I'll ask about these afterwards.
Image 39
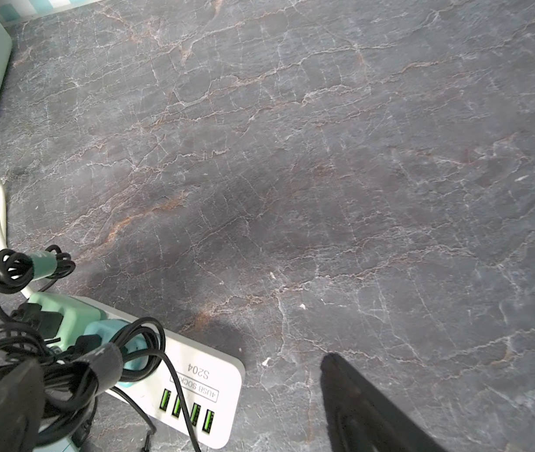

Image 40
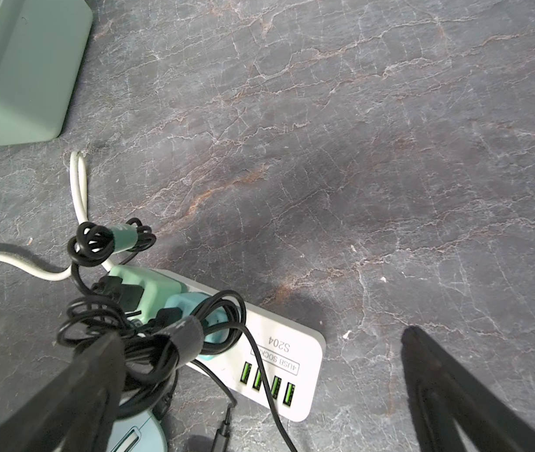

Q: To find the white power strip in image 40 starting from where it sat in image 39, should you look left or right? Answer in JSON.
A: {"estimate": "right"}
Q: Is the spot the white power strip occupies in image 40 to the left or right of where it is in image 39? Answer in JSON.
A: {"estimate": "right"}
